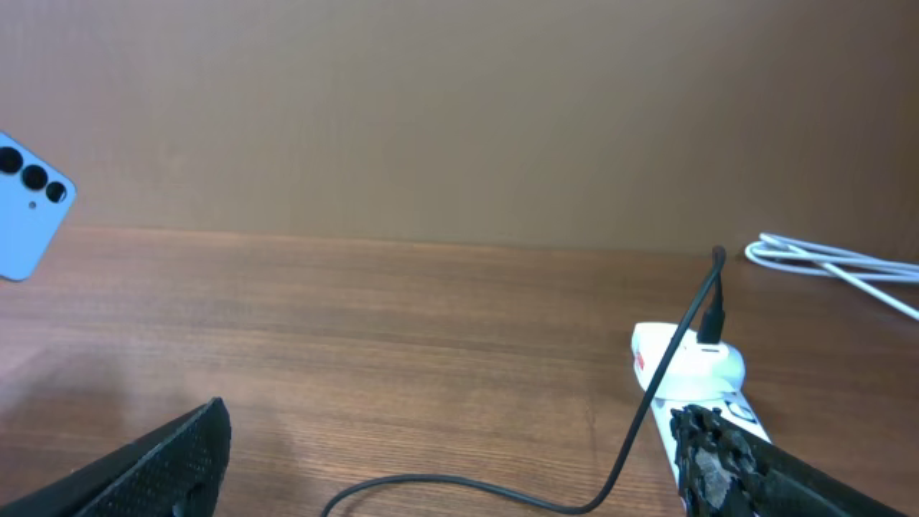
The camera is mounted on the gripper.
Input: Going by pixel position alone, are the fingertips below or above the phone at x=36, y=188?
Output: below
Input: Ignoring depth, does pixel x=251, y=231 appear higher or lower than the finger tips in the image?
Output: higher
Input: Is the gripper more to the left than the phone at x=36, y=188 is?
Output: no
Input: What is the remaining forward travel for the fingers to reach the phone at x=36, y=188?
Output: 18.8 centimetres
